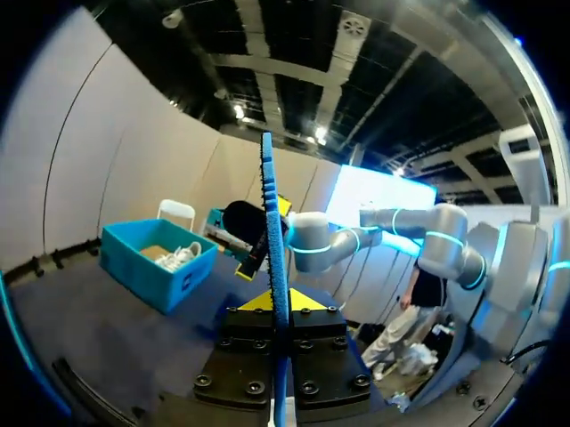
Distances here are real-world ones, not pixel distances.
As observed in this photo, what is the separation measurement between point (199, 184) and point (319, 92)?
12.507ft

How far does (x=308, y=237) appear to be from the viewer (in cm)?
47.1

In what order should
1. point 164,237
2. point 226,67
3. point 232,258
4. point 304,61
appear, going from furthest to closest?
1. point 226,67
2. point 304,61
3. point 232,258
4. point 164,237

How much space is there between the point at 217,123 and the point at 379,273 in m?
7.47

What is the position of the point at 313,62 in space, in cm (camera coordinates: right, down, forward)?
(66.7, -346.2, 309.8)

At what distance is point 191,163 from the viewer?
2.51m

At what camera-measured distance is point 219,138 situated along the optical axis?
2748 millimetres

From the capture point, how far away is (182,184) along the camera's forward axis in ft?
8.21

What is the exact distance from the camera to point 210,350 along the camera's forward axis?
34.5cm

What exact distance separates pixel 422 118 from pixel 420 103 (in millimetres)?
513

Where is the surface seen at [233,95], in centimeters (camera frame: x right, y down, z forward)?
(-165.7, -411.6, 521.1)

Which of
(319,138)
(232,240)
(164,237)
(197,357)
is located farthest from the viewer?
(319,138)

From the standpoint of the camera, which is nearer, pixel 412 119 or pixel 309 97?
pixel 412 119

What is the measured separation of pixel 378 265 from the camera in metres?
2.10

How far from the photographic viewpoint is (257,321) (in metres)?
0.08

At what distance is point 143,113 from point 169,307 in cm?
205.1

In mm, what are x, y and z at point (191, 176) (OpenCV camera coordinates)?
(-1416, -637, 2607)

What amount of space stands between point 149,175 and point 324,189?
2.19 metres

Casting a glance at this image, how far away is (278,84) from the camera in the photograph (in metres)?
4.27

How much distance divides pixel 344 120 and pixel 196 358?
231.14 inches

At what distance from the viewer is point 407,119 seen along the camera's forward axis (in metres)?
3.53

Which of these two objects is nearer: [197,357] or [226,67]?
[197,357]

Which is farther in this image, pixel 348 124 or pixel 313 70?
pixel 348 124
